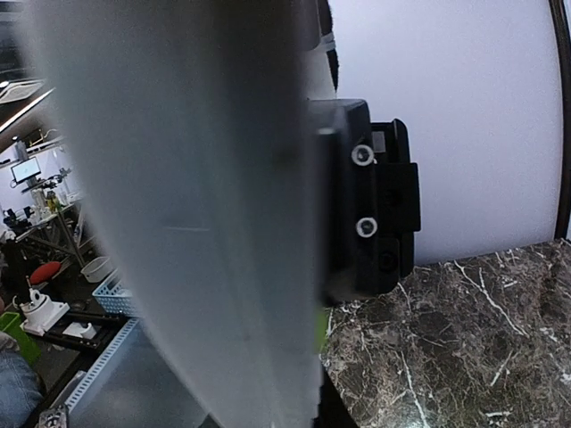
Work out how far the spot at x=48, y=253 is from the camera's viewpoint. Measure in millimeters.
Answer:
Maybe 2862 millimeters.
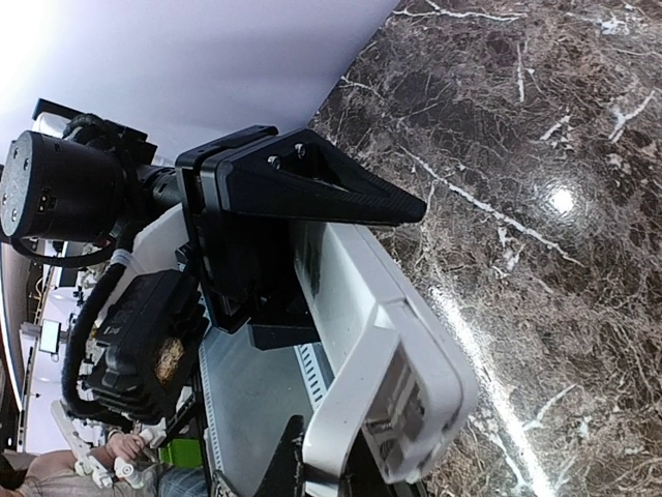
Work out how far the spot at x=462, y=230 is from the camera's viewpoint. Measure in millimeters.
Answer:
Maybe 346 millimeters.
